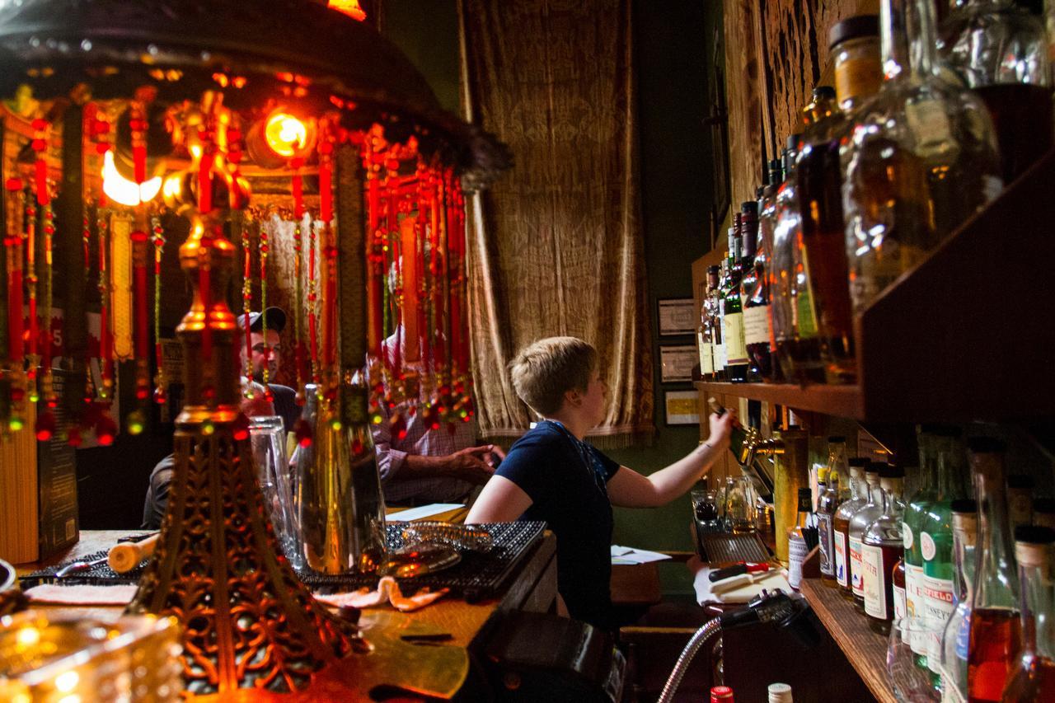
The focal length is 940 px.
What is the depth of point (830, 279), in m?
0.76
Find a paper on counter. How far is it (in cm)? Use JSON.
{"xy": [423, 512], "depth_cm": 220.1}
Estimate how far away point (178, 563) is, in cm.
86.2
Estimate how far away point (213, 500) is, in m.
0.87
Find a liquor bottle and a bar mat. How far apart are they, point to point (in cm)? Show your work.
Liquor bottle: at (831, 195), depth ≈ 76.5 cm
Bar mat: at (458, 576), depth ≈ 109.1 cm
Offset in the image plane ≈ 50.9 cm
Depth offset = 109.1 - 76.5 = 32.6 cm
Total distance = sqrt(offset in the image plane^2 + depth offset^2) = sqrt(50.9^2 + 32.6^2) = 60.4 cm
